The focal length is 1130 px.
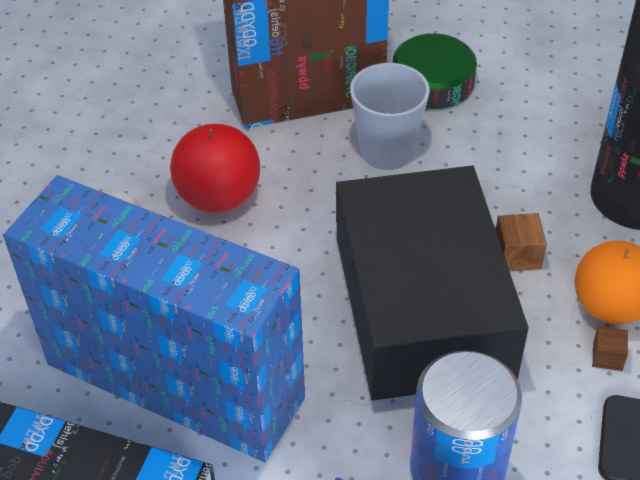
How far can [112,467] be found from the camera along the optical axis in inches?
33.25

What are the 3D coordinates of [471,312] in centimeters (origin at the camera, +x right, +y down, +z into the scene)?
(11.8, 5.7, 88.1)

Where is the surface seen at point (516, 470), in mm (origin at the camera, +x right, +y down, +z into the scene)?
(152, 178, 875)

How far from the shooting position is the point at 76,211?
83.1cm

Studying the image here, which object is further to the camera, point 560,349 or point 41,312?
point 560,349

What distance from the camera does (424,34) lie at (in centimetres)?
116.5

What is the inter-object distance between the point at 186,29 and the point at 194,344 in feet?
1.740

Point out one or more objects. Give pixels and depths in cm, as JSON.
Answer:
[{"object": "cube", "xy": [610, 348], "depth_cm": 91.8}, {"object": "can", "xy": [440, 67], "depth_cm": 113.1}]

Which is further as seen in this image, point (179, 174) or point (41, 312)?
point (179, 174)

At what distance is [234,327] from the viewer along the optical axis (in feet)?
2.494

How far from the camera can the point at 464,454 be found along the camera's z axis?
2.584 ft

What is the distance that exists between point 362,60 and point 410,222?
22.6 cm

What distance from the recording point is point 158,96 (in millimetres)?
1161

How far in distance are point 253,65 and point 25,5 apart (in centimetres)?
34.3

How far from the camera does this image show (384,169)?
3.565 feet

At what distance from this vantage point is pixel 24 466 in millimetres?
846

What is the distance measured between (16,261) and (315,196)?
1.059 feet

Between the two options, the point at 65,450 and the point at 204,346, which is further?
the point at 65,450
